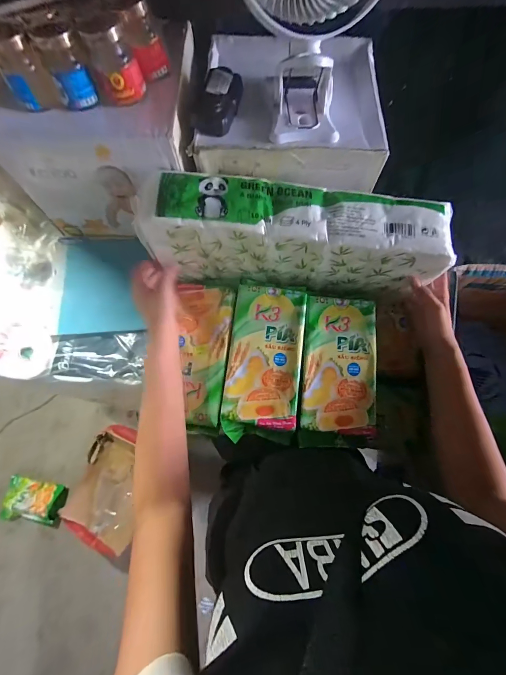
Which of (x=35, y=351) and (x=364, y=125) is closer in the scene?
(x=364, y=125)

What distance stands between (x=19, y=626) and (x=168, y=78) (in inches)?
70.95

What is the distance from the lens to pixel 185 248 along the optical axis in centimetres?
41.4

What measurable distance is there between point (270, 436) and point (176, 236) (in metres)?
0.316

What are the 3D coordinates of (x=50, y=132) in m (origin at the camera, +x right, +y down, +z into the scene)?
(-0.256, -0.258, 0.371)

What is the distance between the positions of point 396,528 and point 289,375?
249 mm

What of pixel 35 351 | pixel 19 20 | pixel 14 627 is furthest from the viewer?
pixel 14 627

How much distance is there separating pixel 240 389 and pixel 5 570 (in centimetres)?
150.0

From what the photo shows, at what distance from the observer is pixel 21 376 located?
18.58 inches

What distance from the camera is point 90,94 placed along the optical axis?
14.41 inches

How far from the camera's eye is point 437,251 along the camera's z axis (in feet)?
1.207

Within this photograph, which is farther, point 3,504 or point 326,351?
point 3,504

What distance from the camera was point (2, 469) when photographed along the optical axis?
126.7 centimetres

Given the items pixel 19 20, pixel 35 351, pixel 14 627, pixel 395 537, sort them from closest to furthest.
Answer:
pixel 395 537 < pixel 19 20 < pixel 35 351 < pixel 14 627

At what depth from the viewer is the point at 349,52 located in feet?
1.432

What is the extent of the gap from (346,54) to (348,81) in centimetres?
5.3

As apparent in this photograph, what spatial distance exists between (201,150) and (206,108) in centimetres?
4.7

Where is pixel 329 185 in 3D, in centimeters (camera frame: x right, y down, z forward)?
(10.7, -21.4, 41.4)

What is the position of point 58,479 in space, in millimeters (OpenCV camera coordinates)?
(-866, 631, 1309)

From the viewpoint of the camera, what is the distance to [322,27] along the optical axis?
0.355 metres

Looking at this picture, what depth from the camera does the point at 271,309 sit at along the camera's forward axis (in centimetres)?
45.5

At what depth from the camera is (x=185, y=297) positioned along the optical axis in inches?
18.66

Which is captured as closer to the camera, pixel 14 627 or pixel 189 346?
pixel 189 346
